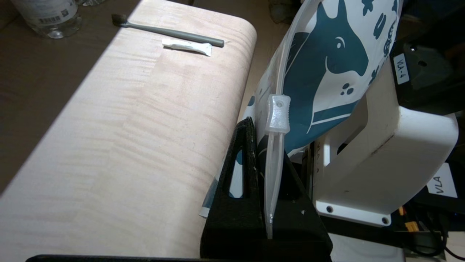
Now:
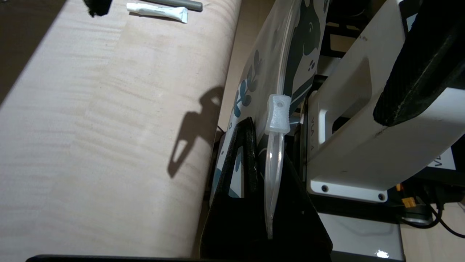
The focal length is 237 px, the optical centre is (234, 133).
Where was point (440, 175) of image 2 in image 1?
[443, 202]
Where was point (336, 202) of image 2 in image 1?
[341, 223]
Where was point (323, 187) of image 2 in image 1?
[328, 208]
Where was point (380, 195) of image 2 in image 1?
[383, 218]
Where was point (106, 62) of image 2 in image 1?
[143, 85]
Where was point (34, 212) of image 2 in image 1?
[77, 203]
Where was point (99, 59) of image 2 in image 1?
[137, 82]
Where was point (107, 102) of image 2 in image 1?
[141, 117]
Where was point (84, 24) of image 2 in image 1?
[127, 55]
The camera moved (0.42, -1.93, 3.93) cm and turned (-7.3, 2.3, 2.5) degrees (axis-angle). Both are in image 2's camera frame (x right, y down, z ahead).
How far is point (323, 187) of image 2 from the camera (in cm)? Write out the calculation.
Match in image 1: (328, 208)
Lens distortion: small
Corrected for the turn = (328, 208) rotated by (7.3, -2.3, -2.5) degrees = (317, 171)
Shift in y = 171 - 187 = -16 px
Pixels from centre = 171 - 133 = 38 px
Depth = (focal length * move down - pixels from centre * move ahead) / shift = (237 * (-1.93) - 38 * 3.93) / (-16) = (-457.41 - 149.34) / (-16) = -606.75 / (-16) = 37.9 cm
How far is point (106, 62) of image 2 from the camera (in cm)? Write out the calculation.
Match in image 1: (143, 85)
Lens distortion: small
Corrected for the turn = (143, 85) rotated by (7.3, -2.3, -2.5) degrees = (126, 56)
Shift in x = 126 - 106 = 20 px
Pixels from centre = 126 - 234 = -108 px
Depth = (focal length * move right - pixels from centre * move ahead) / shift = (237 * 0.42 - (-108) * 3.93) / 20 = (99.54 - (-424.44)) / 20 = 523.98 / 20 = 26.2 cm
